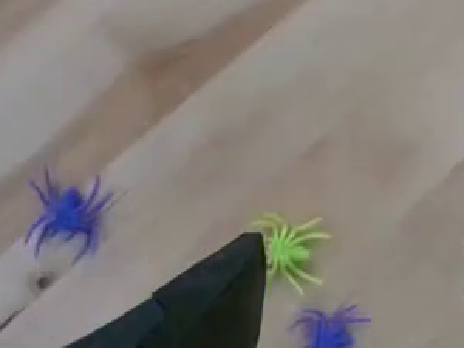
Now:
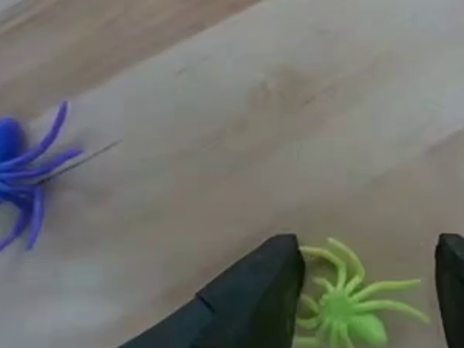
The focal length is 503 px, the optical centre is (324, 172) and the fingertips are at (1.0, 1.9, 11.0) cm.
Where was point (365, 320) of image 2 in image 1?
[297, 250]
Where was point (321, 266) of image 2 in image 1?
[263, 227]
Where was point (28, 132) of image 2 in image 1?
[82, 192]
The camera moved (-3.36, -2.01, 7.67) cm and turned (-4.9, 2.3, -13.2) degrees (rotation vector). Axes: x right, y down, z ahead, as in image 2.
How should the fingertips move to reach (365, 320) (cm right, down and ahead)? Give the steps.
In image 1: (297, 250)
Lens distortion: small
Without the rotation = (297, 250) rotated by (4.9, -2.3, 13.2) degrees = (265, 197)
Shift in y = 197 - 320 = -123 px
Pixels from centre = 197 - 172 = 25 px
Depth = (focal length * move down - pixels from centre * move ahead) / shift = (503 * (-2.01) - 25 * 7.67) / (-123) = (-1011.03 - 191.75) / (-123) = -1202.78 / (-123) = 9.8 cm
Right of the camera = (x - centre x) * depth / focal length = (365 - 324) * 9.8 / 503 = 0.8 cm
Down from the camera = (y - centre y) * depth / focal length = (320 - 172) * 9.8 / 503 = 2.9 cm
From the fingertips = (right, down, depth) - fingertips = (0.8, 2.9, 9.8) - (1.0, 1.9, 11.0) = (-0.2, 1.0, -1.2) cm
If I closed now, would that point be between the fingertips? yes
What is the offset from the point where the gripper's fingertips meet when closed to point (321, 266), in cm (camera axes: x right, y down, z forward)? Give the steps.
In image 1: (263, 227)
Lens distortion: small
Without the rotation = (263, 227) rotated by (4.9, -2.3, 13.2) degrees = (237, 167)
Shift in y = 167 - 266 = -99 px
Pixels from centre = 167 - 172 = -5 px
Depth = (focal length * move down - pixels from centre * move ahead) / shift = (503 * (-2.01) - (-5) * 7.67) / (-99) = (-1011.03 - (-38.35)) / (-99) = -972.68 / (-99) = 9.8 cm
Right of the camera = (x - centre x) * depth / focal length = (321 - 324) * 9.8 / 503 = -0.1 cm
Down from the camera = (y - centre y) * depth / focal length = (266 - 172) * 9.8 / 503 = 1.8 cm
From the fingertips = (right, down, depth) - fingertips = (-0.1, 1.8, 9.8) - (1.0, 1.9, 11.0) = (-1.1, -0.1, -1.2) cm
If I closed now, would that point be between the fingertips? yes
